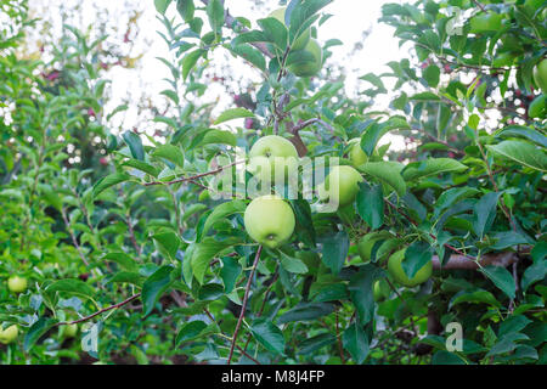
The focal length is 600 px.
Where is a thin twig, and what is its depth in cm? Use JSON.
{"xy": [244, 303], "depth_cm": 83.4}
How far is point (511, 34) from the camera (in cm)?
112.2
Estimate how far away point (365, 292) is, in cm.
92.9
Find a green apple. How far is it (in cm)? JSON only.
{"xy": [269, 220], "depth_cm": 80.1}
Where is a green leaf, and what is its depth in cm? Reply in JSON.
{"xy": [430, 168], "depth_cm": 89.7}
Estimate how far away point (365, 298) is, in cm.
92.5
